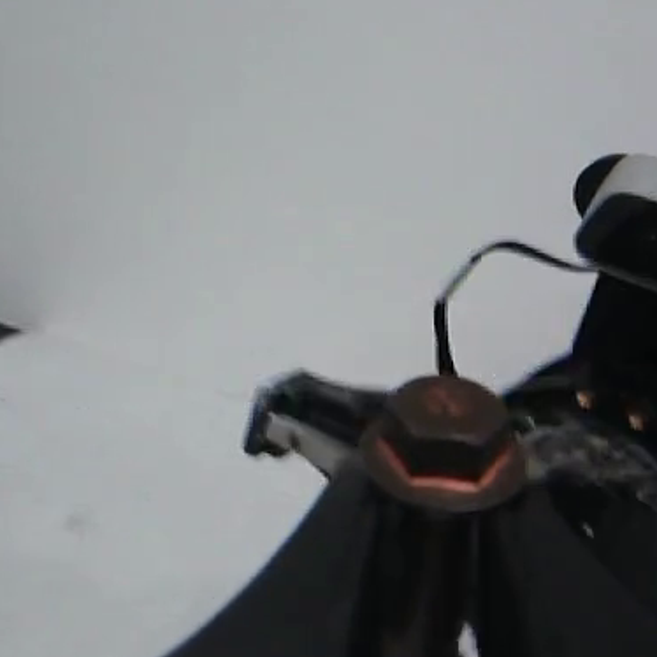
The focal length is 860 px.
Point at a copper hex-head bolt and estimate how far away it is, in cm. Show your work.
Location: (440, 448)
Edges: (362, 443), (517, 443)
Apparent size = 517 − 362 = 155 px
Physical size ≈ 1.9 cm
Depth = focal length × physical size / apparent size = 860 × 1.9 / 155 = 10.5 cm
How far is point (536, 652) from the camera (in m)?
0.07
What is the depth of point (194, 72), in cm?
62.9
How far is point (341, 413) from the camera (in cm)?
20.8
